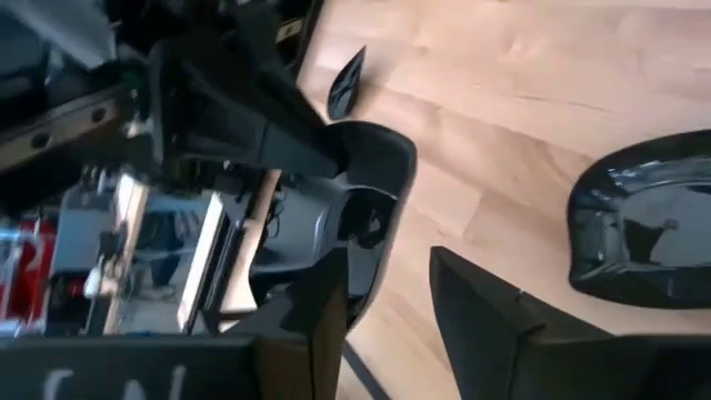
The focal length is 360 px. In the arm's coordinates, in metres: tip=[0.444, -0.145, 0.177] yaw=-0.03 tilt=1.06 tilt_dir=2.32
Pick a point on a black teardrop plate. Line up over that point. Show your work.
Black teardrop plate: pixel (640, 196)
Going straight down, the gripper lands at: (592, 289)
Error right in the image ≈ 0.034 m
Error up in the image ≈ 0.046 m
Image right, in the arm's axes = (cos(yaw), sin(yaw)) = (cos(-0.03), sin(-0.03)) = (1.000, -0.030)
Image up, in the arm's axes = (-sin(yaw), cos(yaw)) = (0.030, 1.000)
Move = error right × image right + error up × image up = 0.034 × (1.000, -0.030) + 0.046 × (0.030, 1.000) = (0.035, 0.045) m
New position = tip + move = (0.444, -0.145) + (0.035, 0.045) = (0.479, -0.100) m
Distance to move = √(0.035² + 0.045²) = 0.057 m
Lined up already (within 0.02 m)? 0.057 ≥ 0.02, so no
